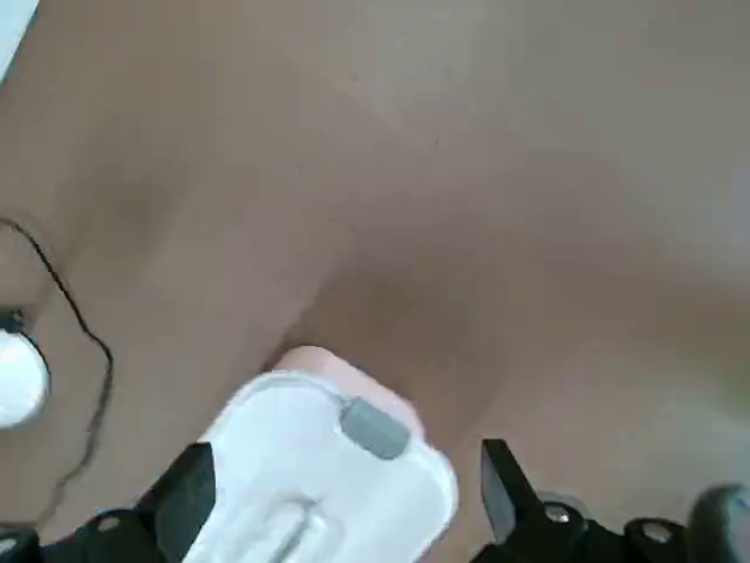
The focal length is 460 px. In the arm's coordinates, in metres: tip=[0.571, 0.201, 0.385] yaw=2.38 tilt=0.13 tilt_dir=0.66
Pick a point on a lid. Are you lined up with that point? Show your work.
Lid: pixel (324, 480)
Spot straight below the gripper: (376, 250)
Error right in the image ≈ -0.045 m
Error up in the image ≈ -0.184 m
Image right, in the arm's axes = (cos(yaw), sin(yaw)) = (cos(2.38), sin(2.38)) = (-0.724, 0.690)
Image up, in the arm's axes = (-sin(yaw), cos(yaw)) = (-0.690, -0.724)
Move = error right × image right + error up × image up = -0.045 × (-0.724, 0.690) + (-0.184) × (-0.690, -0.724) = (0.160, 0.102) m
New position = tip + move = (0.571, 0.201) + (0.160, 0.102) = (0.731, 0.303) m
Length of the move = √(0.160² + 0.102²) = 0.190 m
Lined up (within 0.02 m)? 0.190 ≥ 0.02, so no
